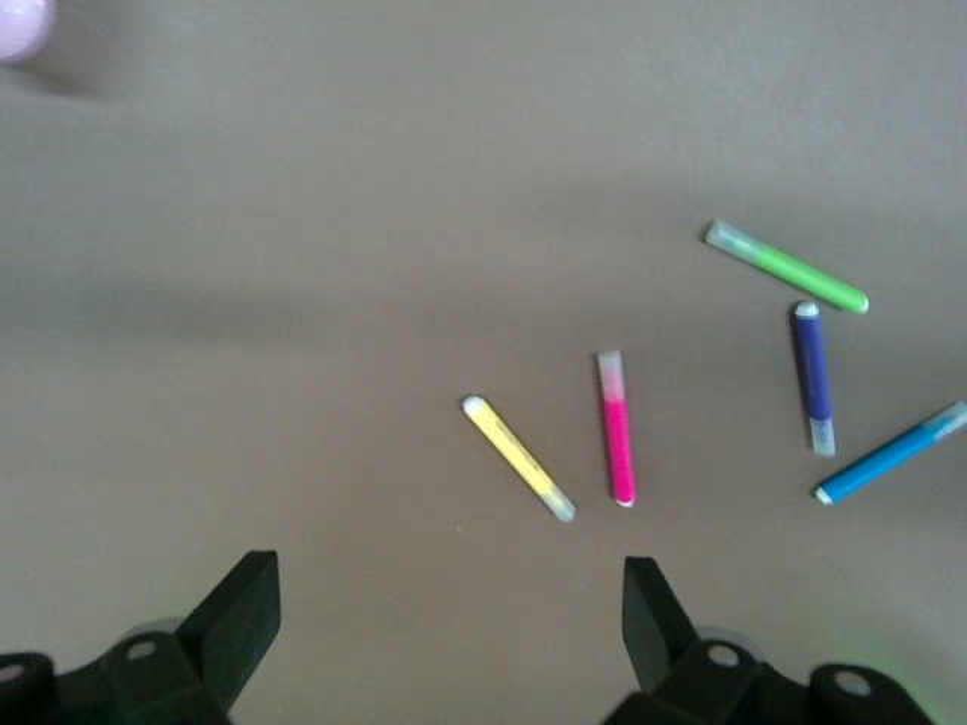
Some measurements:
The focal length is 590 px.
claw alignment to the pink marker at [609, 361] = right 9.6 cm, up 4.5 cm
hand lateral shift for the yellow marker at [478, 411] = right 0.3 cm
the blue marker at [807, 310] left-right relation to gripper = right
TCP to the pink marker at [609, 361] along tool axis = 25.7 cm
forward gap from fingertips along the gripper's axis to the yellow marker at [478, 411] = 25.6 cm
